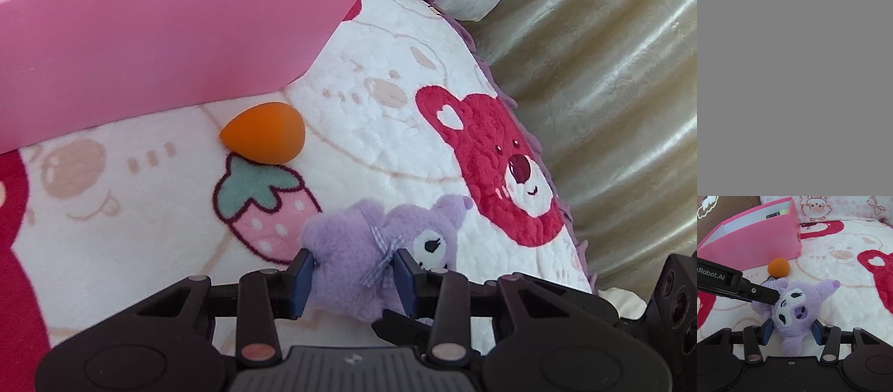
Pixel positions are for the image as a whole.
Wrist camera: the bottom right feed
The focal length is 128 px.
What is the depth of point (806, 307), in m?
0.125
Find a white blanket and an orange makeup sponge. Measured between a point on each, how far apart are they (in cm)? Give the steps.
White blanket: at (852, 280), depth ≈ 20.1 cm
Orange makeup sponge: at (779, 267), depth ≈ 23.8 cm
Difference in the image plane ≈ 13.1 cm
Depth difference = 23.8 - 20.1 = 3.7 cm
Straight-line distance = √(difference in the image plane² + depth difference²) = √(13.1² + 3.7²) = 13.6 cm
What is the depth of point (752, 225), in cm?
21.7
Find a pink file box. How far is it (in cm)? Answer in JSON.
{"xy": [751, 249], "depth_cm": 26.3}
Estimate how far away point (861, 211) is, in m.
0.318
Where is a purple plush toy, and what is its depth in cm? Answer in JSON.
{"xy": [792, 309], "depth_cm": 12.6}
